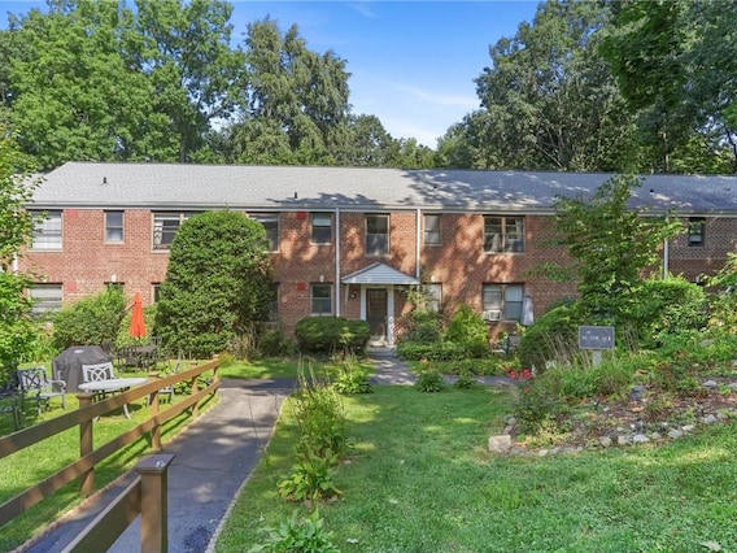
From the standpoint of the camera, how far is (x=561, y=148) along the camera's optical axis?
109 feet

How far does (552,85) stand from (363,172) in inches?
672

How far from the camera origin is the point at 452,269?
767 inches

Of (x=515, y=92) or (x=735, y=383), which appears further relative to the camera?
(x=515, y=92)

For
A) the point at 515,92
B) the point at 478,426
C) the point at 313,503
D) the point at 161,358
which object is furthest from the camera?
the point at 515,92

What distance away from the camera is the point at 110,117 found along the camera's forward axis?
30362 mm

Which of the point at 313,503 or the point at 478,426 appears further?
the point at 478,426

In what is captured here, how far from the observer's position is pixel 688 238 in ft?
65.6

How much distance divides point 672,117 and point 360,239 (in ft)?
46.6

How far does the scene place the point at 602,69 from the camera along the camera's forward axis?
30.2 m

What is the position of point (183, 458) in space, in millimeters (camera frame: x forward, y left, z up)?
(6288, 2372, -2338)

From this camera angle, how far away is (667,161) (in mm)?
29510

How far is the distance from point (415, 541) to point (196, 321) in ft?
43.3

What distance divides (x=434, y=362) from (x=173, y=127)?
30.1 m

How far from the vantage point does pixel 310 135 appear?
1504 inches

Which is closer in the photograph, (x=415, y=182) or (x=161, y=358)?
(x=161, y=358)

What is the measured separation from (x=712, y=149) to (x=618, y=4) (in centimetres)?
1101

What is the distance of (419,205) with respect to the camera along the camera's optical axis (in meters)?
19.3

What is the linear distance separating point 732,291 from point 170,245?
15.8 m

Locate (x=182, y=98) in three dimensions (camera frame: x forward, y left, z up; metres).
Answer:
(35.01, 13.30, 12.73)

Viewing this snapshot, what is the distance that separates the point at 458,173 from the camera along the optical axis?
931 inches

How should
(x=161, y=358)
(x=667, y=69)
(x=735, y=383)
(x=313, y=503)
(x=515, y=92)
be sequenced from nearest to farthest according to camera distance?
1. (x=313, y=503)
2. (x=735, y=383)
3. (x=667, y=69)
4. (x=161, y=358)
5. (x=515, y=92)

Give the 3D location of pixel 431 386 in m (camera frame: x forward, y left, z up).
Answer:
(11.01, -1.39, -2.44)
